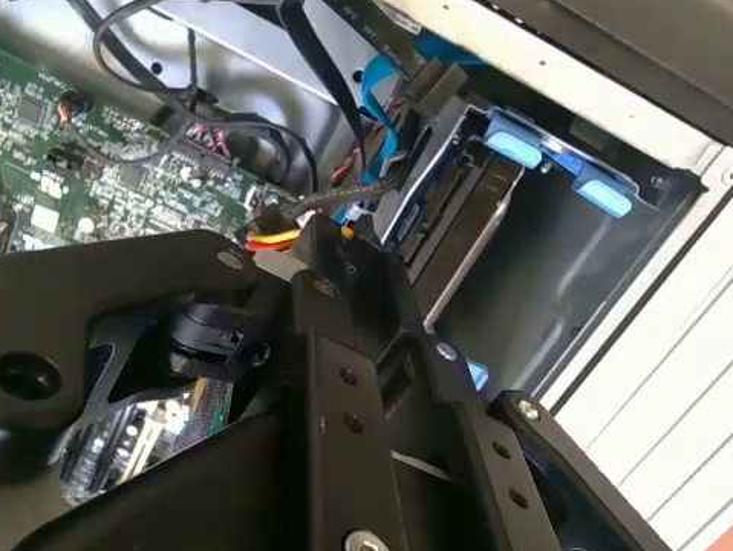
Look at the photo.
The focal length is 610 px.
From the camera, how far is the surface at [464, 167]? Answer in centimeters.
It's about 18.4cm away.
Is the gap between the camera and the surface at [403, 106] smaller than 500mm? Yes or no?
Yes.
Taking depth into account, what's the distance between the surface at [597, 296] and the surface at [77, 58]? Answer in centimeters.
Just about 26.8cm.
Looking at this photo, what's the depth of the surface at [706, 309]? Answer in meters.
Roughly 0.383m.
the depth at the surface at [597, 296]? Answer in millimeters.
Close to 201mm.
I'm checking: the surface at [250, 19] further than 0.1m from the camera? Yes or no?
Yes.
